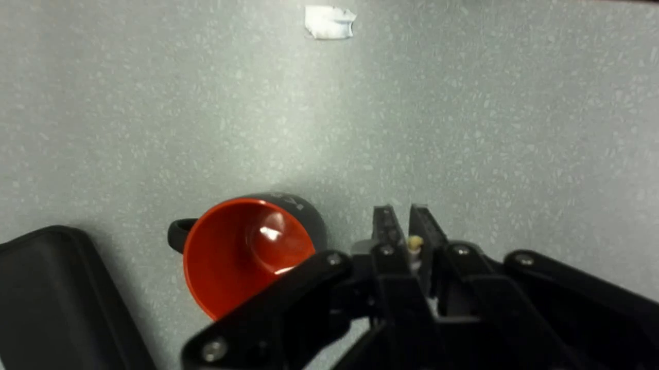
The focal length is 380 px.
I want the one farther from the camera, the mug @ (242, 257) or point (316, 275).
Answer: The mug @ (242, 257).
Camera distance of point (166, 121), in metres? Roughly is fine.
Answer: Around 0.33 metres.
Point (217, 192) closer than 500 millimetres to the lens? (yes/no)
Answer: Yes.
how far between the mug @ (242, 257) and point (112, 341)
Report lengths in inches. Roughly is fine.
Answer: Around 5 inches.
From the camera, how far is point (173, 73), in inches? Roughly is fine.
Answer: Around 13 inches.
